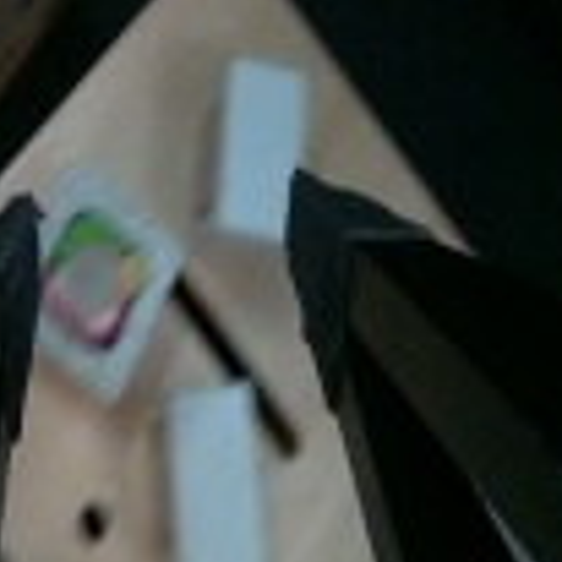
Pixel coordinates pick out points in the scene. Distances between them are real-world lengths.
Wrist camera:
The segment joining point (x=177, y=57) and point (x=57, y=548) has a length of 17 centimetres.
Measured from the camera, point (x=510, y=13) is 48 centimetres away.
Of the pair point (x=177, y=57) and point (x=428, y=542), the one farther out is point (x=177, y=57).
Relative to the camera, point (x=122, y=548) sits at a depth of 35 centimetres.
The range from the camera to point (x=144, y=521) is 35 centimetres.
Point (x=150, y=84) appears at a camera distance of 38 centimetres.
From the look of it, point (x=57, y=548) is 34 centimetres from the camera.
